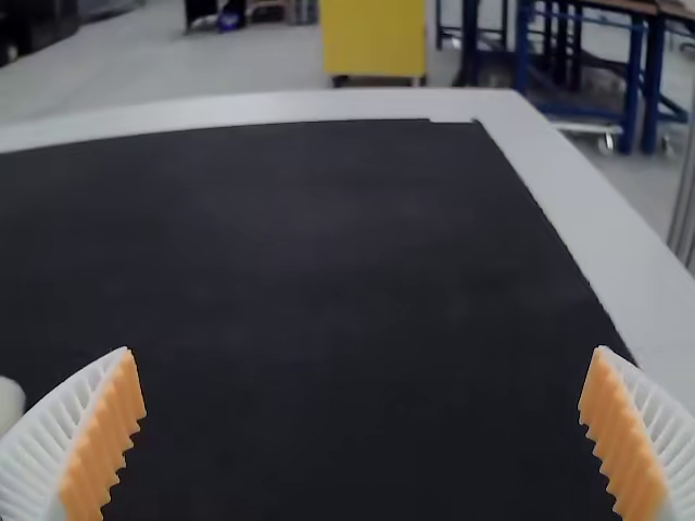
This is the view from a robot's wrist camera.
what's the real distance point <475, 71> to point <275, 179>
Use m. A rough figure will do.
Approximately 3.40 m
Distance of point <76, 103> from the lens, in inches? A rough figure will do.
Approximately 144 in
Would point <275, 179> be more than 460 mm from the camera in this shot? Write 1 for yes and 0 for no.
1
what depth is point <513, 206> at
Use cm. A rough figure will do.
Approximately 64 cm
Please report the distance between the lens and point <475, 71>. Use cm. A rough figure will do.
Approximately 375 cm
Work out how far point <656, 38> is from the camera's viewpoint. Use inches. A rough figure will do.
Approximately 107 in
